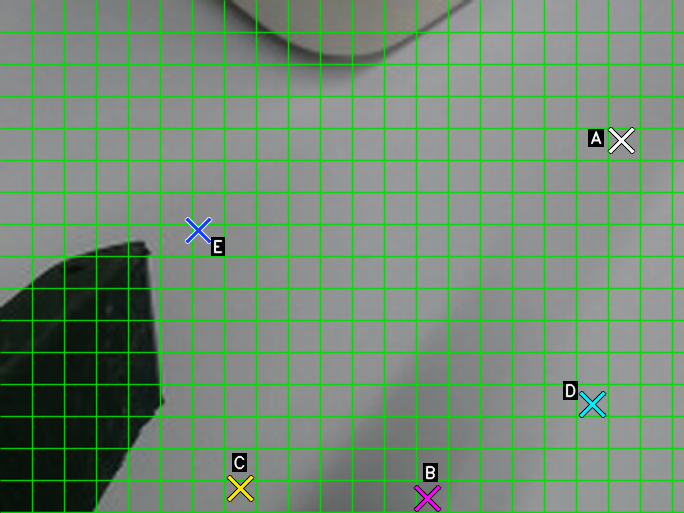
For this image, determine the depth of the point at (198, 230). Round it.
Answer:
18 cm.
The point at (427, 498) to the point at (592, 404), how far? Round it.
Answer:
5 cm.
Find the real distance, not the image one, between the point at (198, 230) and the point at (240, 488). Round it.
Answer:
6 cm.
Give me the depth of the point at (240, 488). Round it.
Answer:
15 cm.
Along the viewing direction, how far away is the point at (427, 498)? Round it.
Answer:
16 cm.
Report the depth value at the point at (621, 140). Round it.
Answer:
23 cm.
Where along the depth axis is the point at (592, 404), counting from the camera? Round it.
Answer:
18 cm.
